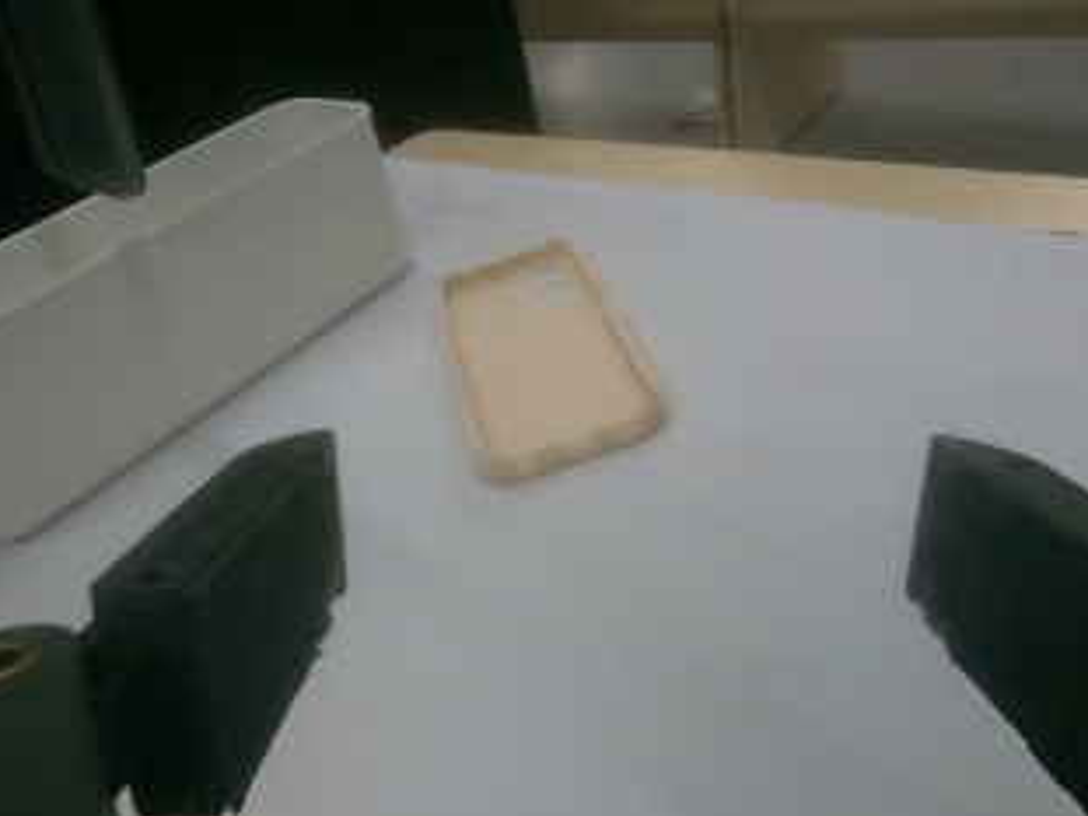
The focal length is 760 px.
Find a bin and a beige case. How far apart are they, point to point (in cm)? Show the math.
Bin: pixel (117, 316), depth ≈ 34.1 cm
Beige case: pixel (544, 362), depth ≈ 36.1 cm
Offset in the image plane ≈ 19.3 cm
Depth offset = 36.1 - 34.1 = 2.0 cm
Distance = sqrt(offset in the image plane^2 + depth offset^2) = sqrt(19.3^2 + 2.0^2) = 19.4 cm
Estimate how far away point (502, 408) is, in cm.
34.3
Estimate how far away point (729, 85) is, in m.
1.779
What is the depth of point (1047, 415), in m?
0.270
